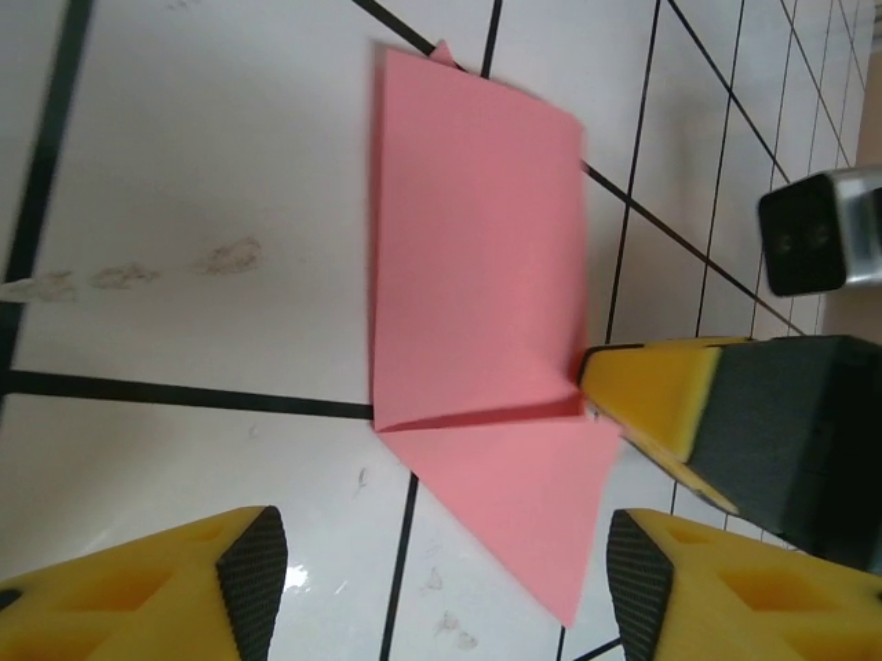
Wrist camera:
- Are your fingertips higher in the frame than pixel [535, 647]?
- yes
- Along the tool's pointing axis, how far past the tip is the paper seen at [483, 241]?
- 0.089 metres
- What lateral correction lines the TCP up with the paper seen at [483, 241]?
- right by 0.011 metres
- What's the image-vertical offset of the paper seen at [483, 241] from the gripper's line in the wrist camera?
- up by 0.025 metres
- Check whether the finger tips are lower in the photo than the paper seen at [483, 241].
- yes
